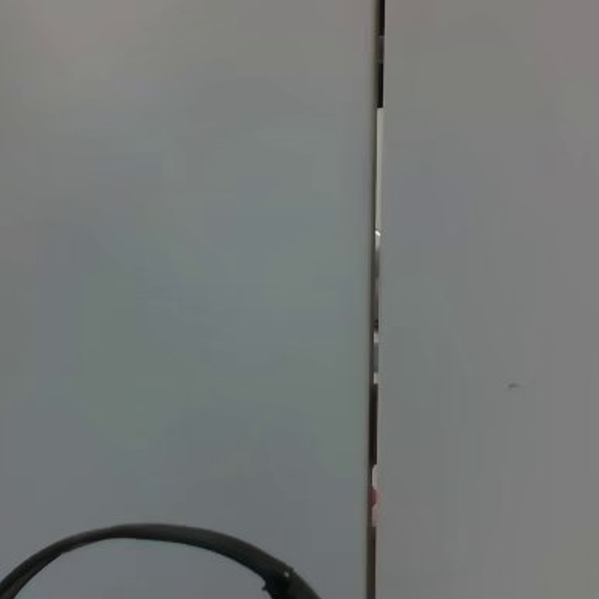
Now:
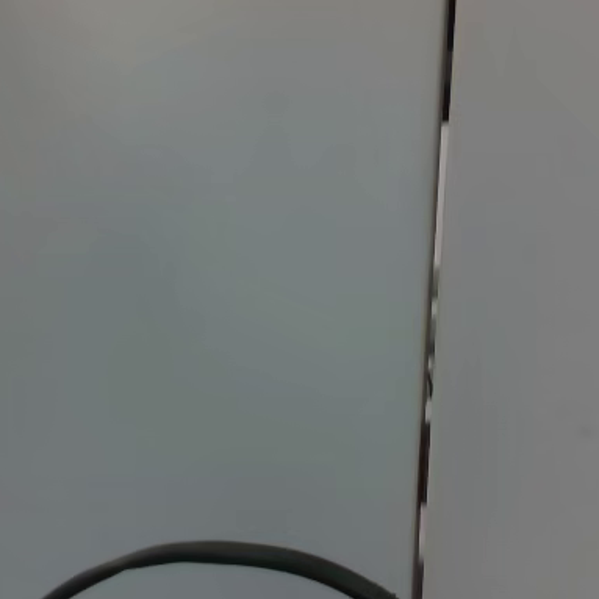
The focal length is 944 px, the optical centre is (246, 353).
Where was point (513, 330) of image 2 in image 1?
[448, 305]
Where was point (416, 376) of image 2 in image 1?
[363, 349]
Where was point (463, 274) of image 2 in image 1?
[402, 255]
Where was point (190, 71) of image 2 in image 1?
[145, 76]
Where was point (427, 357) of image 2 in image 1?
[373, 332]
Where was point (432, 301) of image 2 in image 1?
[375, 280]
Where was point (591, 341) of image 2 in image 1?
[517, 311]
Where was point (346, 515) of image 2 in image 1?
[305, 477]
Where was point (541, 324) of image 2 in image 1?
[472, 298]
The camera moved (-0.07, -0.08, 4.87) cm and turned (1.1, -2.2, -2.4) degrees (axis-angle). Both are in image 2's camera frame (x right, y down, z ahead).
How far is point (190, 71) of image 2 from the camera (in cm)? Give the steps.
In image 1: (145, 76)
Lens distortion: small
Corrected for the turn = (145, 76) rotated by (-1.1, 2.2, 2.4) degrees = (193, 93)
Disparity in y = 93 - 71 = 22 px
Pixels from centre = 93 - 353 = -260 px
Depth = (focal length · move down - pixels from centre · move ahead) / disparity = (944 · (-0.08) - (-260) · 4.87) / 22 = (-75.52 - (-1266.2)) / 22 = 1190.68 / 22 = 54.1 cm
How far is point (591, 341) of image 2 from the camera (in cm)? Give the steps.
In image 1: (517, 311)
Lens distortion: small
Corrected for the turn = (517, 311) rotated by (-1.1, 2.2, 2.4) degrees = (558, 341)
Disparity in x = 558 - 591 = -33 px
Pixels from centre = 558 - 246 = 312 px
Depth = (focal length · move right - pixels from centre · move ahead) / disparity = (944 · (-0.07) - 312 · 4.87) / (-33) = (-66.08 - 1519.44) / (-33) = -1585.52 / (-33) = 48.0 cm
